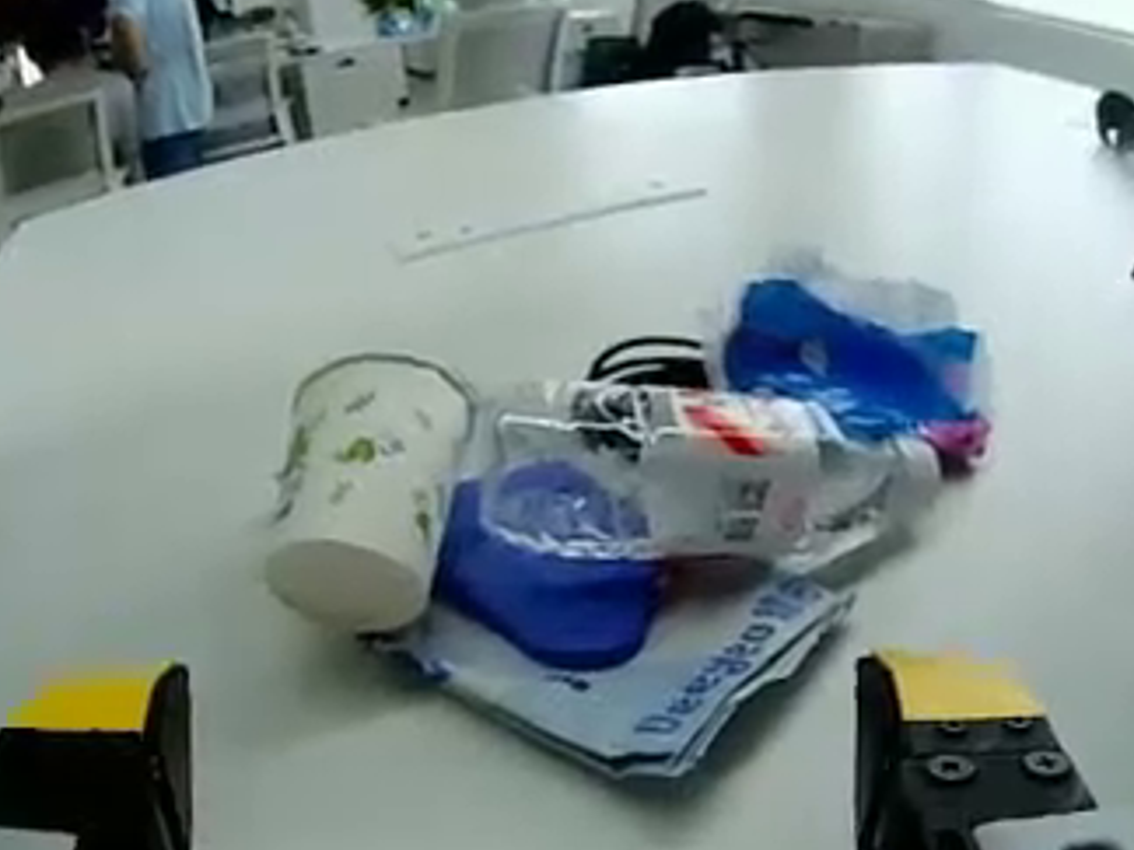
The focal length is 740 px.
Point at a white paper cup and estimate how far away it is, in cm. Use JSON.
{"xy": [355, 491], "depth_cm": 22.5}
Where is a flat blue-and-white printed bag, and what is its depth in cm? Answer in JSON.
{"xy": [652, 680], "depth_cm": 21.5}
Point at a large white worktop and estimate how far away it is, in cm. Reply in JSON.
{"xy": [355, 246], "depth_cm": 62.0}
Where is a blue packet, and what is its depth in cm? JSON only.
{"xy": [848, 362], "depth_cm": 32.3}
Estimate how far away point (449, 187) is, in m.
0.747
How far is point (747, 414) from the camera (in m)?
0.246
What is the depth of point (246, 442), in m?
0.373
